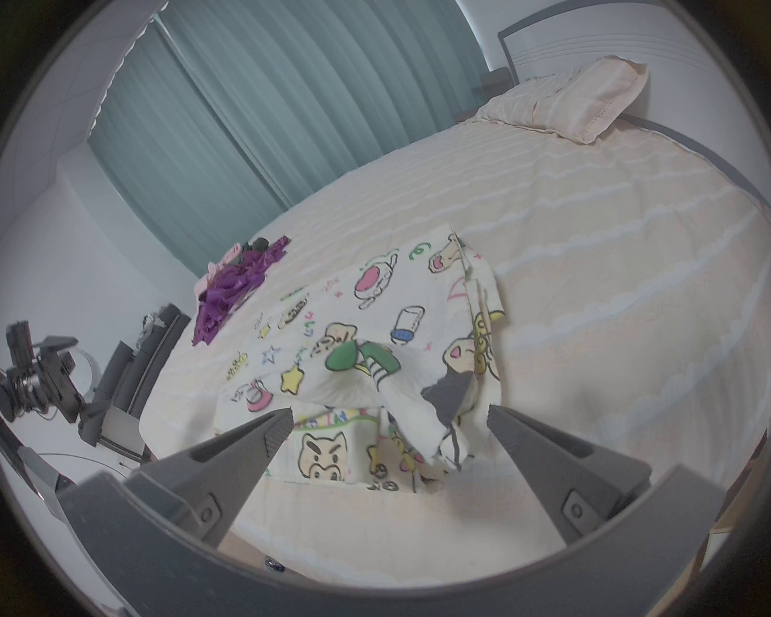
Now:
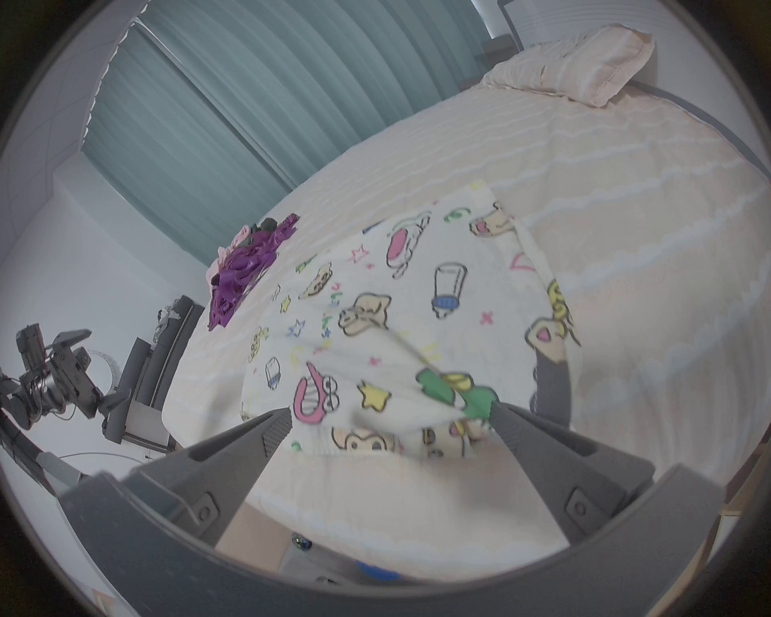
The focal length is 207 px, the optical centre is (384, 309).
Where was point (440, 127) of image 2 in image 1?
[432, 162]
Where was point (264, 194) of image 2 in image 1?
[259, 209]
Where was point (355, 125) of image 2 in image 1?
[353, 150]
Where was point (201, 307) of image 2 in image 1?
[187, 318]
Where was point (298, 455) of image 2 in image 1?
[269, 481]
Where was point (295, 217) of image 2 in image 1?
[286, 240]
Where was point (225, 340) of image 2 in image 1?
[207, 359]
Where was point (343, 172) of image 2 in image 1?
[336, 198]
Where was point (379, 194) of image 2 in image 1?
[367, 227]
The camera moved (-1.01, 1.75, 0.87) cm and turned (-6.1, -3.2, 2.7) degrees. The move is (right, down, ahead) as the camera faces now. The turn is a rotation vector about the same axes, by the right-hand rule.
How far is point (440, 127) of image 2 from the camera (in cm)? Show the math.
In image 1: (432, 162)
Lens distortion: too large to triangulate
Depth by eye ≈ 43.5 cm
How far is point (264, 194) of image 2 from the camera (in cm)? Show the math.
In image 1: (259, 209)
Lens distortion: too large to triangulate
Depth by eye ≈ 143.2 cm
